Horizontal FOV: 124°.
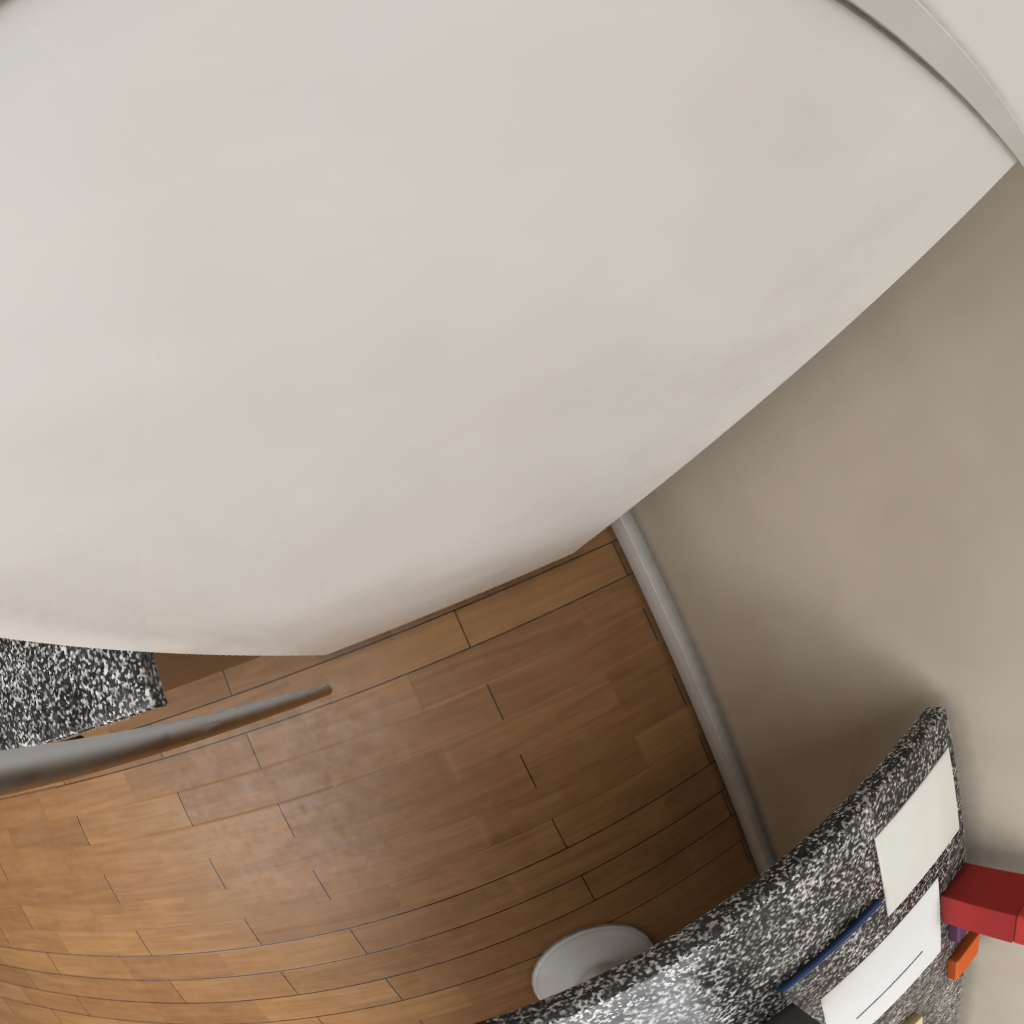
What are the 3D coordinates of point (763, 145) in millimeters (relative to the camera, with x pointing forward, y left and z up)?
(123, -95, 138)

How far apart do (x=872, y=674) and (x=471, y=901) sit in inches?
50.25

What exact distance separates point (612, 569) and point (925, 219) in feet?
4.399

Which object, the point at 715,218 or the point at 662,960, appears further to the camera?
the point at 662,960

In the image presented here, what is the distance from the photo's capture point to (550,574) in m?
1.451

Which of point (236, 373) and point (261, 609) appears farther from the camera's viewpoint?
point (261, 609)

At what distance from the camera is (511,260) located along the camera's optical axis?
151 millimetres

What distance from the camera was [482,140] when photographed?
0.320 ft

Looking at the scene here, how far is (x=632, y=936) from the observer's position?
1098 mm

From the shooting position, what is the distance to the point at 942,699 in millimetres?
534

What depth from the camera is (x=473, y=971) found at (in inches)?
40.20

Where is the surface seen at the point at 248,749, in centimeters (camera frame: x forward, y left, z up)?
(115.3, 79.5, -71.7)

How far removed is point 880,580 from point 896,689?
231 millimetres

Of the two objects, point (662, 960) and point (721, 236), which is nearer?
point (721, 236)

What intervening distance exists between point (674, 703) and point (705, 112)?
5.091 feet

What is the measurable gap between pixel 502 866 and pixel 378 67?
160.4 cm

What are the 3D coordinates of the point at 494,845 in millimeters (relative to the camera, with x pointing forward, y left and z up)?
(1180, 53, -1002)

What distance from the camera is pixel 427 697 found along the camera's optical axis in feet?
4.235

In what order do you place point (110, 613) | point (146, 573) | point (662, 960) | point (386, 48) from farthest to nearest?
point (662, 960), point (110, 613), point (146, 573), point (386, 48)

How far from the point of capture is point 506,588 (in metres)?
1.418

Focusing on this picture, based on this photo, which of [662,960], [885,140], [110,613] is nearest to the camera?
[885,140]

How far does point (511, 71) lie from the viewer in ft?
0.258

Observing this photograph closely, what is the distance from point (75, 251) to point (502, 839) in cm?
153.7
